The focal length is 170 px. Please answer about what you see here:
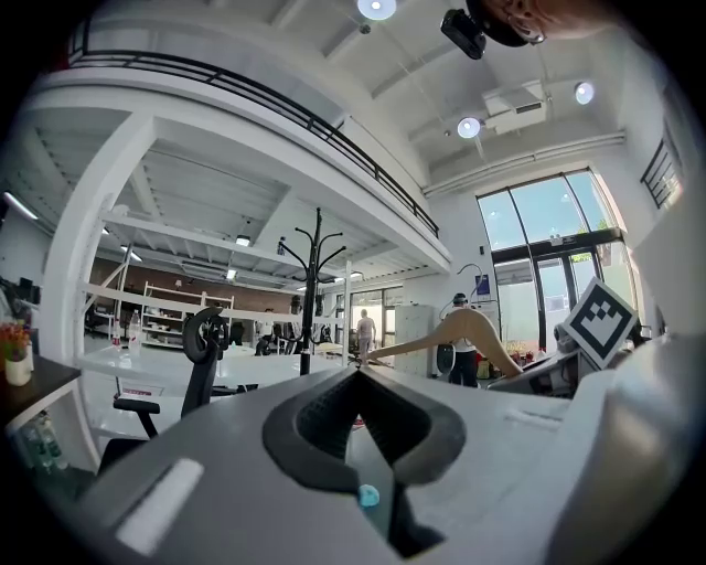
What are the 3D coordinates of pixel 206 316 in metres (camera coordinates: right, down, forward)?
(-0.470, 0.111, 0.422)

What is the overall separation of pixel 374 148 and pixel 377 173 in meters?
1.220

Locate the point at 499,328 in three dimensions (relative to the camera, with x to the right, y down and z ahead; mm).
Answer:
(3105, 1013, 2852)

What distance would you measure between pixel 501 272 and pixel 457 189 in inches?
94.11

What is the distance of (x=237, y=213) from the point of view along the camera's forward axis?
2.055 metres

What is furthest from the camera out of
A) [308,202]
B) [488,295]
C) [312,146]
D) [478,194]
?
[478,194]

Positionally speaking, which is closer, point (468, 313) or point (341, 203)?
point (468, 313)

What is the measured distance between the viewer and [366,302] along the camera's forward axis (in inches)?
232.27

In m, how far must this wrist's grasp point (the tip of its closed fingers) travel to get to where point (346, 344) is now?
1.407

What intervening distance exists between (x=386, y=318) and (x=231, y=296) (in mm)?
4880

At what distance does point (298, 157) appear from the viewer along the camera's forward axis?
3.994ft

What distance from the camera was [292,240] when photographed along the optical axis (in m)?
2.956

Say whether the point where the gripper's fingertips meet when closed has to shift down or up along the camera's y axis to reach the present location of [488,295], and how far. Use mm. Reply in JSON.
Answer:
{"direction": "down", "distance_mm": 257}

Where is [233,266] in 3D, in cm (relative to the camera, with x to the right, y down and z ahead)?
(-111.8, -13.7, 133.6)

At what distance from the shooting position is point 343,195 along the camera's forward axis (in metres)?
1.546

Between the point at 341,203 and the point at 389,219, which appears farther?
the point at 389,219

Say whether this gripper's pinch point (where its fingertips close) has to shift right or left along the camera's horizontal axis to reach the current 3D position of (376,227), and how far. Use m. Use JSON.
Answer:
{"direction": "right", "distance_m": 0.278}

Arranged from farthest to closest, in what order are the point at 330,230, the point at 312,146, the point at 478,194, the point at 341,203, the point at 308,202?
the point at 478,194 → the point at 330,230 → the point at 308,202 → the point at 341,203 → the point at 312,146

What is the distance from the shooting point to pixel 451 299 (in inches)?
144.23

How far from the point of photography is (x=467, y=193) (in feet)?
12.019

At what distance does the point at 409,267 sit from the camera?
14.362 ft

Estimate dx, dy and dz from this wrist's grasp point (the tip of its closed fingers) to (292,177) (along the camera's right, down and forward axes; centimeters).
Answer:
(-55.1, -97.2, 116.8)

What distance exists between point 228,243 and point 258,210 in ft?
4.906

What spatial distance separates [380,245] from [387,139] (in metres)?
2.485

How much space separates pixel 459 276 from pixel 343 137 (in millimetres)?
3700

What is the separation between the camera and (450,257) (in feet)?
12.091

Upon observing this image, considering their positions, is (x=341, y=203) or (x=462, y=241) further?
(x=462, y=241)
